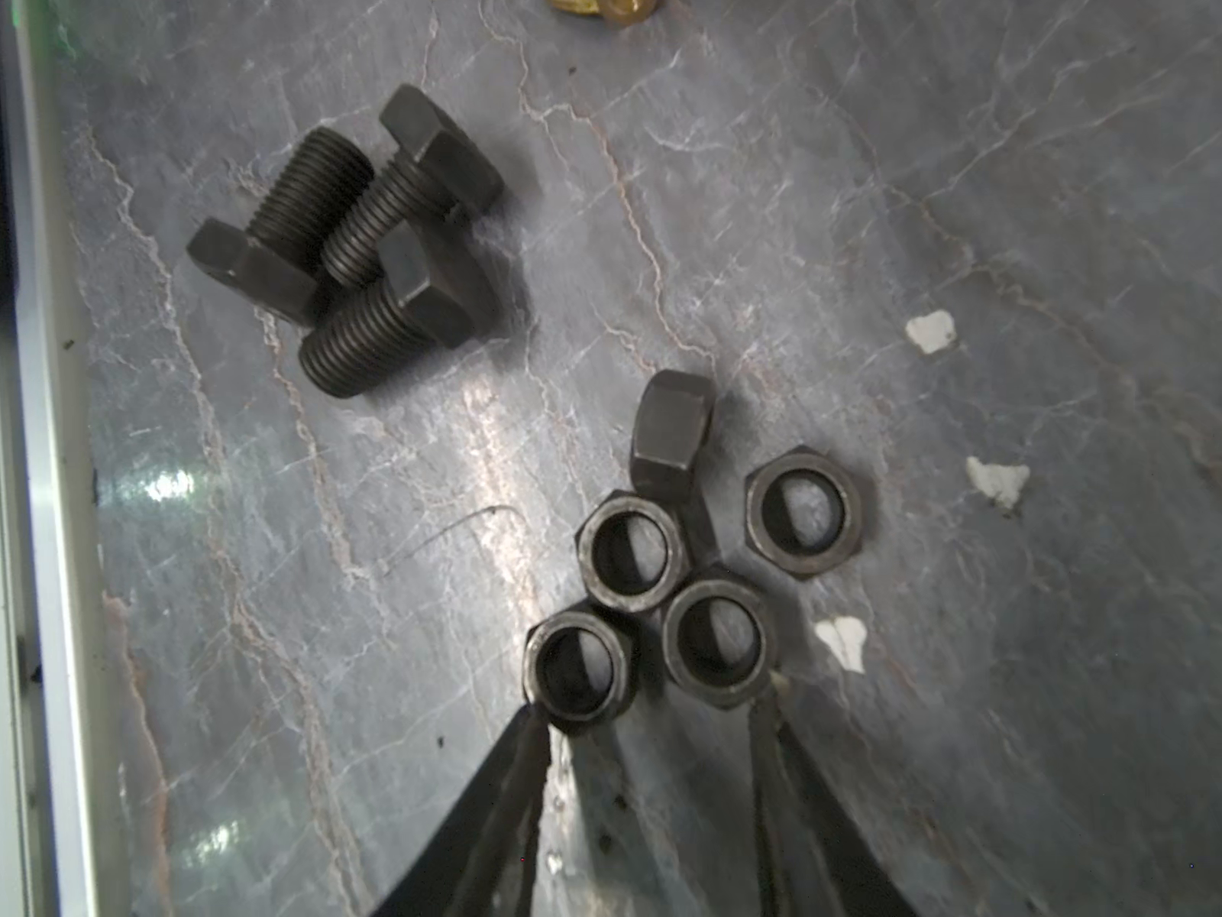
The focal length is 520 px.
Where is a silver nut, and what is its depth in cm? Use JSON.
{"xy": [615, 584], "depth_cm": 10.3}
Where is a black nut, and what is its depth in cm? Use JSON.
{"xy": [671, 485], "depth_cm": 9.5}
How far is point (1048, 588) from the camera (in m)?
0.095
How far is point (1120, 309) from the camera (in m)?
0.099
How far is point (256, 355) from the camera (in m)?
0.131
